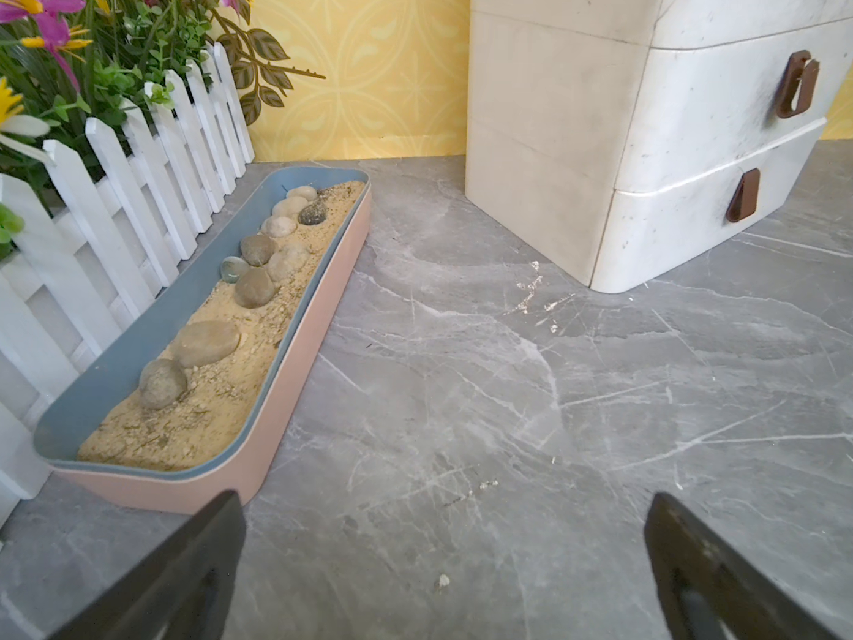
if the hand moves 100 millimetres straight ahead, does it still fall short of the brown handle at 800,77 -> yep
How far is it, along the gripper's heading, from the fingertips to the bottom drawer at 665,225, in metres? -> approx. 0.211 metres
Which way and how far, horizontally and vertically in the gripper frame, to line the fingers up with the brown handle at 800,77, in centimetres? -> right 24.1 centimetres, up 7.9 centimetres
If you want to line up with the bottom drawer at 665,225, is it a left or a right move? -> right
